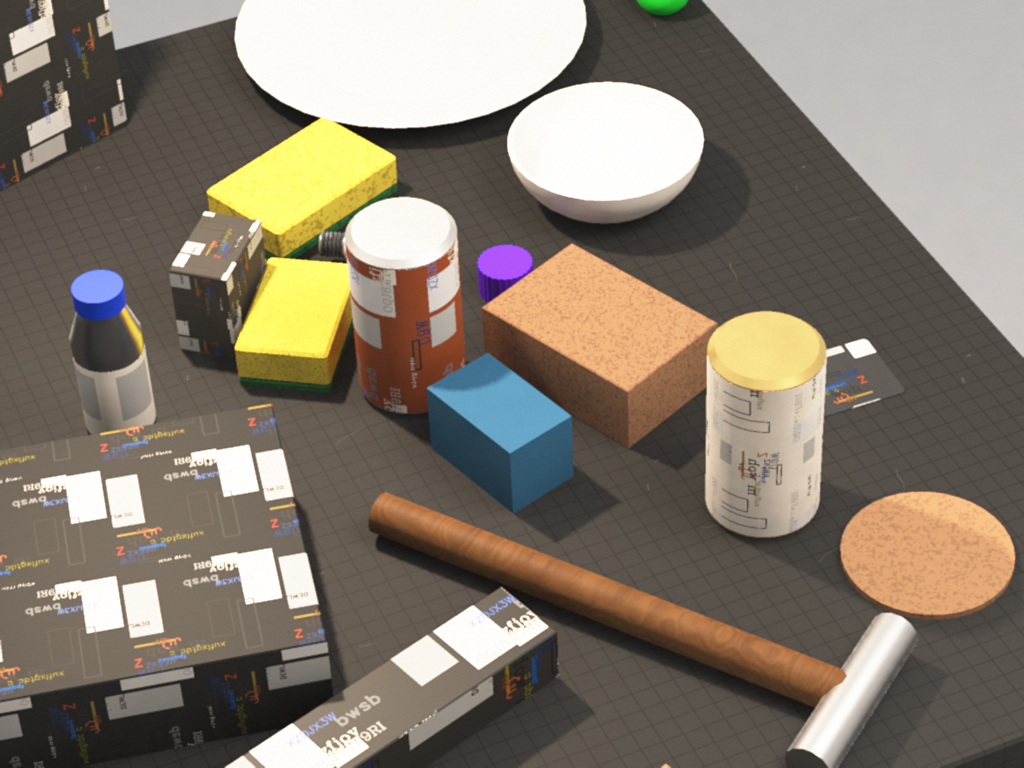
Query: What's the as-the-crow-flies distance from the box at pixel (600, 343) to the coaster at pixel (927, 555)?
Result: 0.23 metres
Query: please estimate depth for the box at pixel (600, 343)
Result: 1.66 metres
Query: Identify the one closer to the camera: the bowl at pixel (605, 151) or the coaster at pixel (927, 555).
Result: the coaster
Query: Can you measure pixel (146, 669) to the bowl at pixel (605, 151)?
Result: 0.57 metres
